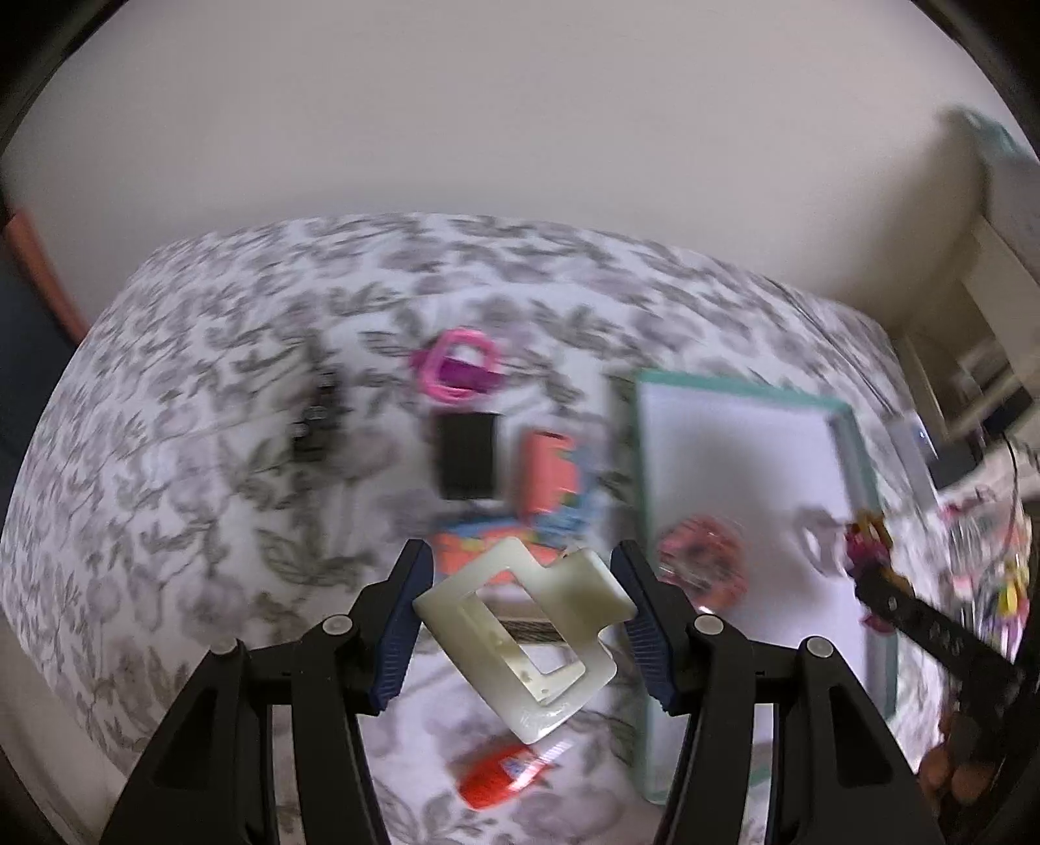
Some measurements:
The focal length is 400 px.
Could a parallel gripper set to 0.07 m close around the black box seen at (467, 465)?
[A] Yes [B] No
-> A
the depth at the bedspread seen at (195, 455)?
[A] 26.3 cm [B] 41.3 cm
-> A
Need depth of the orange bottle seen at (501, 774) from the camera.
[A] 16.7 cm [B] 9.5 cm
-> A
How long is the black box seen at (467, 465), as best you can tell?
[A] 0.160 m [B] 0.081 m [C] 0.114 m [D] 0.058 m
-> D
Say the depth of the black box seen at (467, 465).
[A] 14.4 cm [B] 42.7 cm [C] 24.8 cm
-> C
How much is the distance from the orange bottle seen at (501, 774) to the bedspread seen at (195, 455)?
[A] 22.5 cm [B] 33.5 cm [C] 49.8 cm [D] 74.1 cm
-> B
